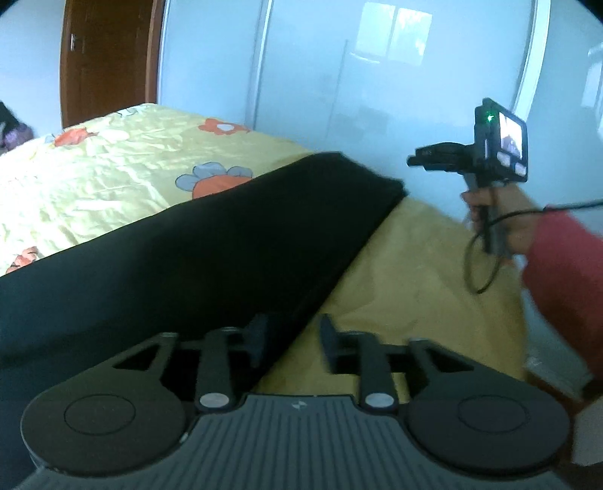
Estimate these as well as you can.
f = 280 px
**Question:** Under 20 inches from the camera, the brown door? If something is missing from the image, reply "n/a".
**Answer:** no

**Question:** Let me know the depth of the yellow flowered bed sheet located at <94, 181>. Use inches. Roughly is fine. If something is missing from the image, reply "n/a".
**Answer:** 11

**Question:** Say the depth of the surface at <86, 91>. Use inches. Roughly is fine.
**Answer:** 55

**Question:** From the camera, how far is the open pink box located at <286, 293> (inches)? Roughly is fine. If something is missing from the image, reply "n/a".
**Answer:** n/a

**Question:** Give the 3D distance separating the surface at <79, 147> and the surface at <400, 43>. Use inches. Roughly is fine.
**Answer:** 27

